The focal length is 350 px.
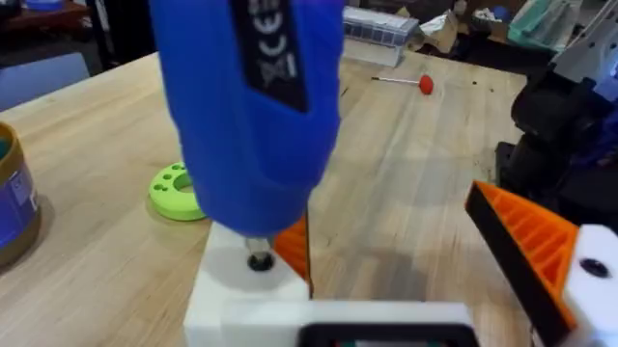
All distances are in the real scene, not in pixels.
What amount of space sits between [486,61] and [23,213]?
177.4cm

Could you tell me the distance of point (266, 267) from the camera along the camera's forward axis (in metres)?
0.124

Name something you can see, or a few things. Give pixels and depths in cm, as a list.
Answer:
- red knob handle (426, 85): 70.1 cm

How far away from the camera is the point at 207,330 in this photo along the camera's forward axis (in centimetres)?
10.6

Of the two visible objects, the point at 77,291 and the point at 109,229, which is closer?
the point at 77,291

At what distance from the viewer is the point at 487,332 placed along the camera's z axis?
1.000ft

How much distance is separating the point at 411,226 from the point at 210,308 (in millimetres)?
328

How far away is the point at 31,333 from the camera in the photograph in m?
0.273

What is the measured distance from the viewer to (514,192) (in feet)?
1.488

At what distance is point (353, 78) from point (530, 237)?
24.34 inches

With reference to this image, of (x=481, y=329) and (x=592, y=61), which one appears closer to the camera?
(x=481, y=329)

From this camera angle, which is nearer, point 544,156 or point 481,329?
point 481,329

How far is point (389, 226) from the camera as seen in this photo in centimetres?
39.8

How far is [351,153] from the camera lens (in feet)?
1.676

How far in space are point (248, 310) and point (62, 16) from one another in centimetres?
157.8

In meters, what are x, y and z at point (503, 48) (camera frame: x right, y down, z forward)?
(0.913, -0.595, 1.625)

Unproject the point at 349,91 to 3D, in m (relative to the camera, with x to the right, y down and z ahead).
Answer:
(0.083, -0.167, 0.683)

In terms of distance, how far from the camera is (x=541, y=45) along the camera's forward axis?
1.546 meters
